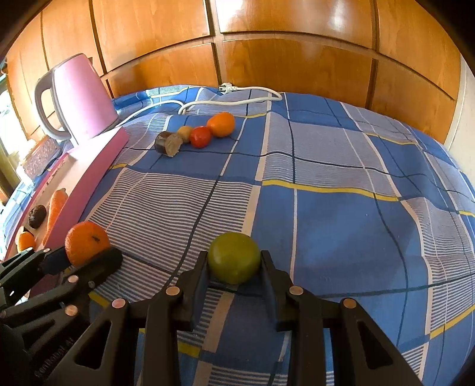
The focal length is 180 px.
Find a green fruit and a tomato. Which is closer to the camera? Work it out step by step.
Green fruit: at (233, 254), depth: about 10.2 cm
Tomato: at (200, 137), depth: about 22.3 cm
Comparison: 10.2 < 22.3
Answer: green fruit
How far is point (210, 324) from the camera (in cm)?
9.4
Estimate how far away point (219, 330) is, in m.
0.09
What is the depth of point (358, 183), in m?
0.17
